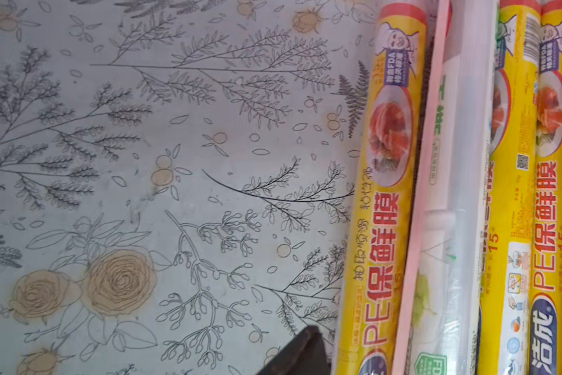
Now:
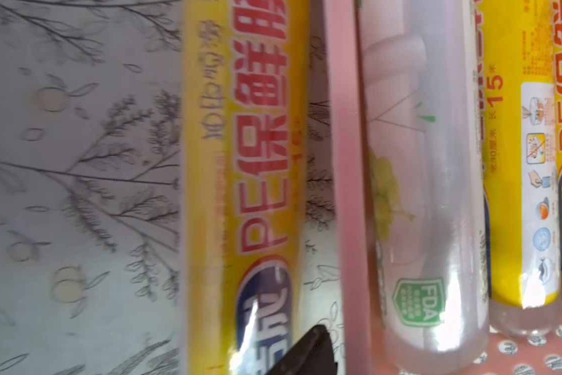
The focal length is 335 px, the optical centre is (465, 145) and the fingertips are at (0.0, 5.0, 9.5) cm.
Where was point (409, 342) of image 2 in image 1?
out of view
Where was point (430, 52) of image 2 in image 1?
[458, 220]
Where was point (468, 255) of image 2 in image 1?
[463, 345]
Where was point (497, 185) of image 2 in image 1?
[488, 302]
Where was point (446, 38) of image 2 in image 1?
[469, 214]
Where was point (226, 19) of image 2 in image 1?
[370, 218]
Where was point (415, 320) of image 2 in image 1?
out of view
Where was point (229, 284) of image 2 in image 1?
[355, 363]
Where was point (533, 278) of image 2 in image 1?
[504, 372]
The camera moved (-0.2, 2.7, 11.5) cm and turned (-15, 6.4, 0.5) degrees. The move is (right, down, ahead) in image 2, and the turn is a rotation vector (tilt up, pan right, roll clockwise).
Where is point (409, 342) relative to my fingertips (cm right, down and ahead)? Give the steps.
In image 1: out of view, so can't triangulate
Depth: about 12.7 cm
Right of the camera: about -2.1 cm
Down from the camera: about 7.0 cm
Offset = (right, down, depth) - fingertips = (-2.1, 7.0, 12.7) - (0.0, 5.0, 9.5) = (-2.1, 2.0, 3.2) cm
Would the fingertips close on that exact spot? no
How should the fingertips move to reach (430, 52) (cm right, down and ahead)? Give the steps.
In image 1: (458, 220)
Lens distortion: small, but non-square pixels can throw off triangulation
Depth: about 12.2 cm
Right of the camera: about -1.3 cm
Down from the camera: about -3.2 cm
Offset = (right, down, depth) - fingertips = (-1.3, -3.2, 12.2) - (0.0, 5.0, 9.5) = (-1.3, -8.2, 2.7) cm
Would the fingertips close on that exact spot? no
